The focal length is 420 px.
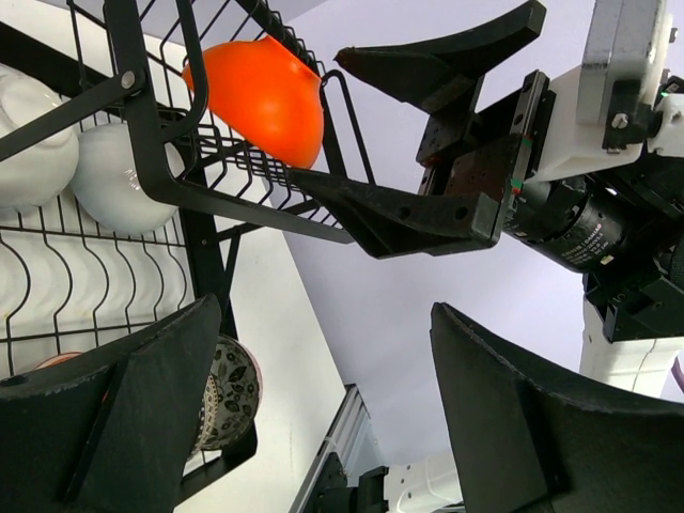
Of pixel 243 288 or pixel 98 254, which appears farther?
pixel 243 288

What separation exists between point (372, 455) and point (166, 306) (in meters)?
0.62

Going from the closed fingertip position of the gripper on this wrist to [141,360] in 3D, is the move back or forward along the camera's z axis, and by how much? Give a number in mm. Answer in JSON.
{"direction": "back", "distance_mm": 57}

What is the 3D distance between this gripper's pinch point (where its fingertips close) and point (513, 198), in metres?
0.11

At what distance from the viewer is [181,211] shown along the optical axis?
1.706 feet

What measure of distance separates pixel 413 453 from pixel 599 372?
26.56 inches

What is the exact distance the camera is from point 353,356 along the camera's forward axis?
0.89 metres

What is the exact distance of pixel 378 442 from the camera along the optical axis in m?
0.94

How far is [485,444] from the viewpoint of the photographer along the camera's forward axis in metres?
0.09

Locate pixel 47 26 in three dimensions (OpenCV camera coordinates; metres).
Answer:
(-0.311, -0.248, 0.440)

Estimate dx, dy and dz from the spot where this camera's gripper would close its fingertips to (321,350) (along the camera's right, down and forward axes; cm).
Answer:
(-3.2, 15.9, 66.6)

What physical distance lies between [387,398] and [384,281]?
268 millimetres

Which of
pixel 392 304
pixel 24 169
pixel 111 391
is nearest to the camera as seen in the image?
pixel 111 391

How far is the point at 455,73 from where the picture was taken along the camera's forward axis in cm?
24.9

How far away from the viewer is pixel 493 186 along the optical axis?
199 millimetres

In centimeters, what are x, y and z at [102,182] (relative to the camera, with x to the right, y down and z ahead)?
(-22.1, -7.1, 38.5)

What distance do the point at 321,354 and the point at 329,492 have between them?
246mm

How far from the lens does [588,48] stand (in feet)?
0.51

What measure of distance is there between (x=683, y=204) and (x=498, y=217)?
0.14m

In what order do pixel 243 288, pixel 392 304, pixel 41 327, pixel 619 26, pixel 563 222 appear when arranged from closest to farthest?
pixel 619 26 → pixel 563 222 → pixel 41 327 → pixel 243 288 → pixel 392 304

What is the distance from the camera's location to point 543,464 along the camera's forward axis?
0.07 meters

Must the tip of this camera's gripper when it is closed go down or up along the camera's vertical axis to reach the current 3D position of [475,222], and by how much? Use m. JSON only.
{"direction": "up", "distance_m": 0.034}

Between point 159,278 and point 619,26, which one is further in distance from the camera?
point 159,278

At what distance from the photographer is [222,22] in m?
0.65

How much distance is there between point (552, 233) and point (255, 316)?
0.48 metres

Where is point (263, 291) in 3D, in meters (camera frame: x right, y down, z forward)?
(-0.127, 0.053, 0.689)

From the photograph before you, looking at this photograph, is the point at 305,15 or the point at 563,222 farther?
the point at 305,15
